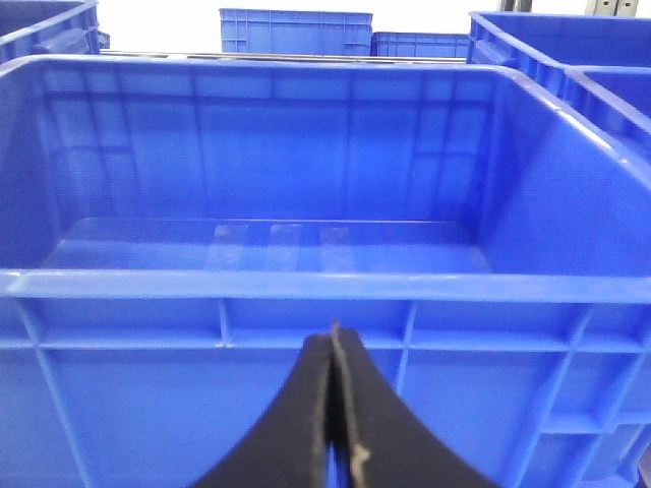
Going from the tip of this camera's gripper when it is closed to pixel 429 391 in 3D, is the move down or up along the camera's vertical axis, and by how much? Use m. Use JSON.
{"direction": "down", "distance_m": 0.035}

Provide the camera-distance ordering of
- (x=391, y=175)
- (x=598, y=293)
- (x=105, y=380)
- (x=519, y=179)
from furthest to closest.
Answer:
(x=391, y=175) > (x=519, y=179) > (x=105, y=380) > (x=598, y=293)

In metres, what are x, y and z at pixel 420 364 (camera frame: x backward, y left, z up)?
(-0.201, -0.039, -0.053)

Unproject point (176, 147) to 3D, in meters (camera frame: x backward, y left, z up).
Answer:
(-0.471, 0.137, 0.079)

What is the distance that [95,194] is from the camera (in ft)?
1.624

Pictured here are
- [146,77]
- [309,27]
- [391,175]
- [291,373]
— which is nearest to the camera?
[291,373]

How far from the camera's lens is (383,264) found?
1.530 ft

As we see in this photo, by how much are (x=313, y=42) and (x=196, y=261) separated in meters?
1.097

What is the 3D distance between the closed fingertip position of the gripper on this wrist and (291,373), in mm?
26

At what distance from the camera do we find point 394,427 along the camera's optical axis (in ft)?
0.245

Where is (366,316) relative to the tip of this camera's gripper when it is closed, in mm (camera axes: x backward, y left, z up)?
(-71, -14, 0)

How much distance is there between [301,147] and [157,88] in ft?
0.451

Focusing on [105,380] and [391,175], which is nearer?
[105,380]

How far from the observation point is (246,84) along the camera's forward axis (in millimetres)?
442

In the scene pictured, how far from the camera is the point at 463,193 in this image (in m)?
0.508

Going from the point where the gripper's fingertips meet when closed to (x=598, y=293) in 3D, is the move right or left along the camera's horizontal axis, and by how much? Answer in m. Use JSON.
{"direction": "right", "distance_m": 0.095}

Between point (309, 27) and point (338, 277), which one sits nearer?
point (338, 277)

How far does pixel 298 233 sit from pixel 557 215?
9.57 inches

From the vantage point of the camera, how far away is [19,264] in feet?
1.336

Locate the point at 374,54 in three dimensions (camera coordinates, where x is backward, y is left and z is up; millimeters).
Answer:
(-1437, -150, 509)

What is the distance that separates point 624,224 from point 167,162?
0.378m

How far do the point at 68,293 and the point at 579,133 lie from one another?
11.93 inches

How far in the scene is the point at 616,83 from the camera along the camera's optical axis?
45.4cm

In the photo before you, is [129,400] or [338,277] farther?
[129,400]

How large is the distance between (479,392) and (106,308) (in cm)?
15.3

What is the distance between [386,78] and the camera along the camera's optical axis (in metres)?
0.445

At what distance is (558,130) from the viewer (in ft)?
1.140
